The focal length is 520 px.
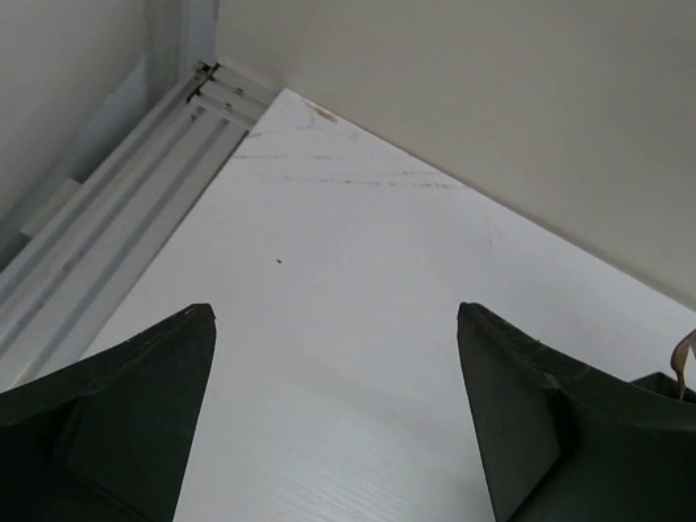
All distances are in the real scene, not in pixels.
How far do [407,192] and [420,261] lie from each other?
86 mm

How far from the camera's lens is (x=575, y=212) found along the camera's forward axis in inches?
23.19

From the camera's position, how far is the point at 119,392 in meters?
0.090

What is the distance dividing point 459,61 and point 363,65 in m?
0.102

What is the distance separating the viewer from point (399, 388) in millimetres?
464

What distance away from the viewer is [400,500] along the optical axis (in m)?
0.417

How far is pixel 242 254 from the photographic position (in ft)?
1.574

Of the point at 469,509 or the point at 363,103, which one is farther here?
the point at 363,103

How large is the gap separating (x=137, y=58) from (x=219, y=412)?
1.458 ft

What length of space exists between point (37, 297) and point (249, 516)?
9.67 inches

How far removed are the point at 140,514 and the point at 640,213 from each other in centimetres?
59.3

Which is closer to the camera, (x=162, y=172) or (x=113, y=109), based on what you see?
(x=162, y=172)

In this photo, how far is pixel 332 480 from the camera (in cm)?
40.9

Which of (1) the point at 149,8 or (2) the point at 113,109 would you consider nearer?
(1) the point at 149,8

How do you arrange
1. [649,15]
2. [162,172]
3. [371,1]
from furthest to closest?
1. [162,172]
2. [371,1]
3. [649,15]

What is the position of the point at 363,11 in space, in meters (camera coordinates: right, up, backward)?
(0.015, 0.239, -0.489)

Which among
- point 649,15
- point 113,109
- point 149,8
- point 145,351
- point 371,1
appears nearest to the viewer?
point 145,351

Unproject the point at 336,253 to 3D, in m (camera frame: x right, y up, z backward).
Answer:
(-0.012, 0.008, -0.512)

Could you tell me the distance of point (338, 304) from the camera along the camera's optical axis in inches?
19.14

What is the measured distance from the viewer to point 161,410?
0.109 meters

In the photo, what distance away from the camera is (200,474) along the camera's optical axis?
0.383 metres

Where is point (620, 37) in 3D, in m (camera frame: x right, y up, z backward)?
(0.229, 0.188, -0.425)

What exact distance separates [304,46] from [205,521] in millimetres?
455
